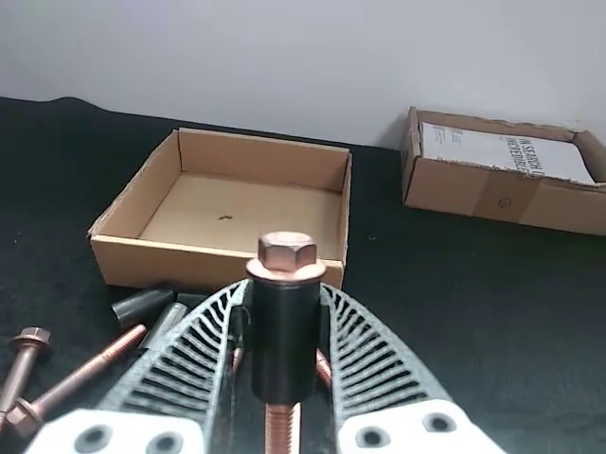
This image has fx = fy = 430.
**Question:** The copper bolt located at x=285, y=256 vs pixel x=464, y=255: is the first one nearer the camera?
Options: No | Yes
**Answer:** Yes

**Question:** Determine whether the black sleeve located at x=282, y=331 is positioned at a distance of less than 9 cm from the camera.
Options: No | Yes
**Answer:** No

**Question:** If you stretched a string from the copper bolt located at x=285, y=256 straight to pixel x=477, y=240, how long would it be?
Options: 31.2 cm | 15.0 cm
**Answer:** 31.2 cm

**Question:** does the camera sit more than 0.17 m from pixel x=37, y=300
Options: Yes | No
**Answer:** Yes

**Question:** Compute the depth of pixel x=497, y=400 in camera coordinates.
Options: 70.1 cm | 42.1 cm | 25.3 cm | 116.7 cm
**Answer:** 25.3 cm

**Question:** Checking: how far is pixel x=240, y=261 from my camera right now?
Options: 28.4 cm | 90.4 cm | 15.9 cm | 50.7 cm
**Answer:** 28.4 cm

